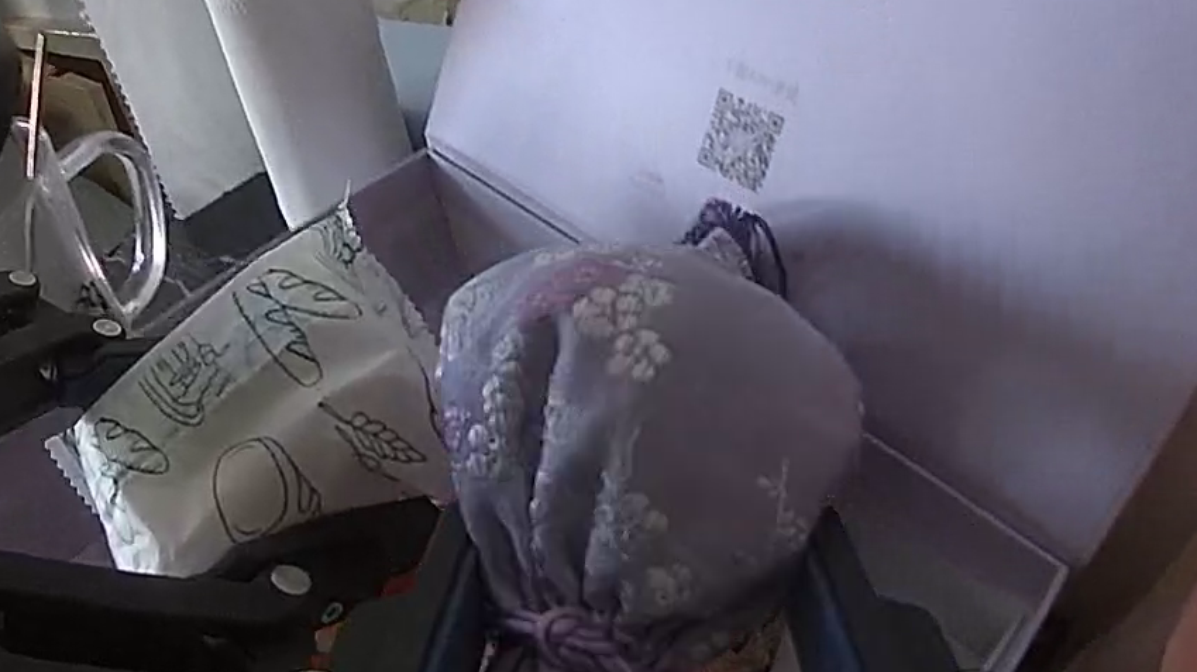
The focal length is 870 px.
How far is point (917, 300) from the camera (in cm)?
17.2
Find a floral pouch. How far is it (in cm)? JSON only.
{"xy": [643, 397], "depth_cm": 9.8}
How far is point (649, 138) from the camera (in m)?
0.211
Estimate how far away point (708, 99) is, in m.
0.197
